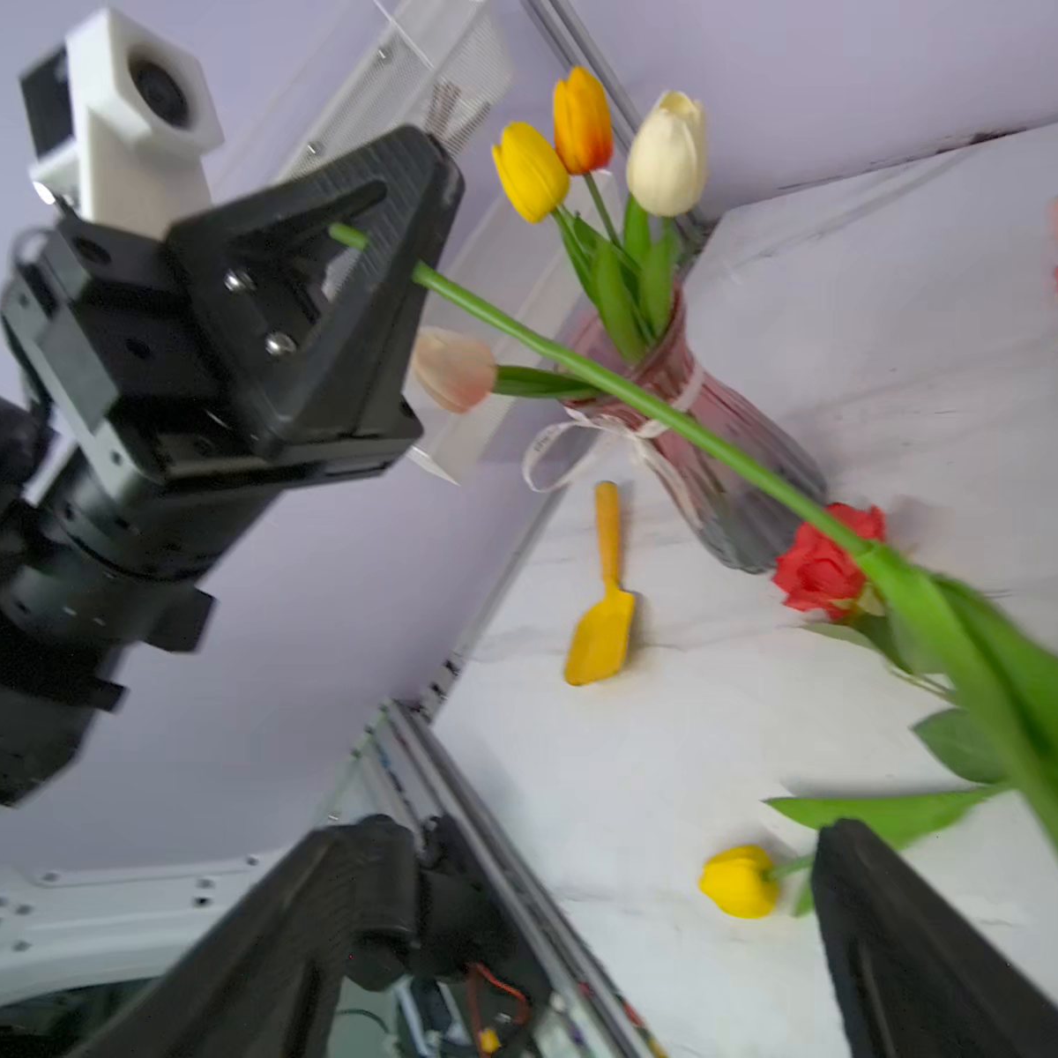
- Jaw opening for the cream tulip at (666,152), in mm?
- 35 mm.
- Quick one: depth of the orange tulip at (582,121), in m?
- 0.311 m.
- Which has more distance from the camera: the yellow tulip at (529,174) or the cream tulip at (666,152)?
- The yellow tulip.
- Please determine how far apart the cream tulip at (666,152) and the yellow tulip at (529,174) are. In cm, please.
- 9.3 cm.
